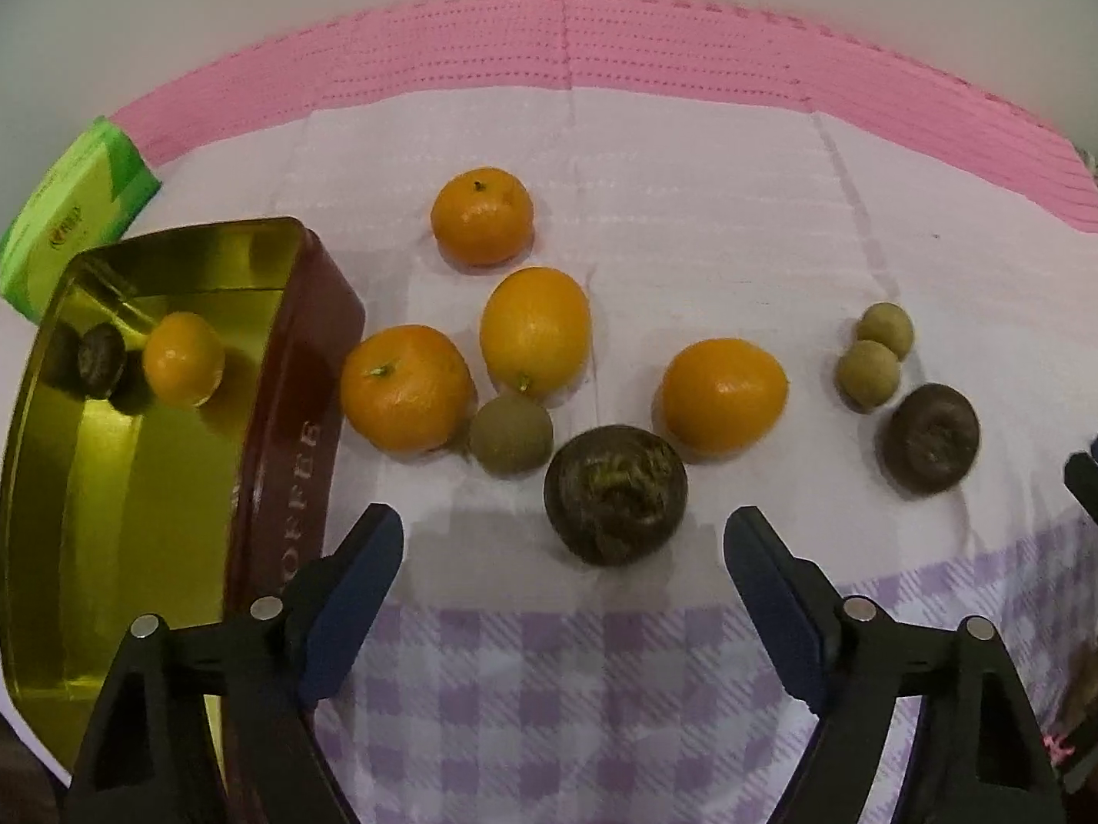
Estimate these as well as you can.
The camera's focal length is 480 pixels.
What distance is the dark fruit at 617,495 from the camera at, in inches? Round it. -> 5 in
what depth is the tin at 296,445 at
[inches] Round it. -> 5 in
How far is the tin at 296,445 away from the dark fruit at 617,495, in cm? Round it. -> 9 cm
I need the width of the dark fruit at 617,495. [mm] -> 41 mm
